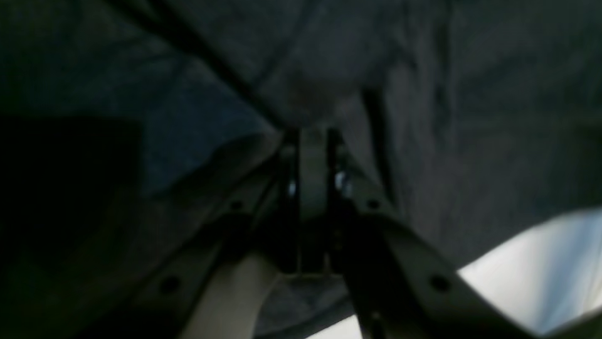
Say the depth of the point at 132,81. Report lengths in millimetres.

135

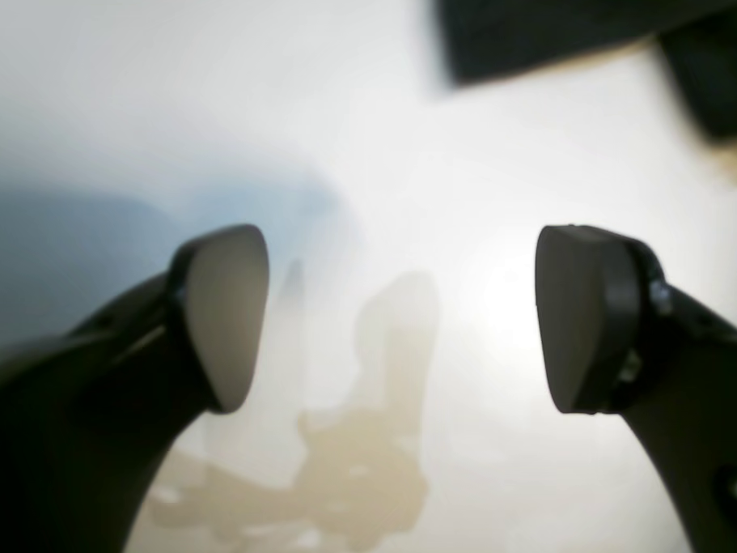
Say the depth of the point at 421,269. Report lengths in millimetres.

154

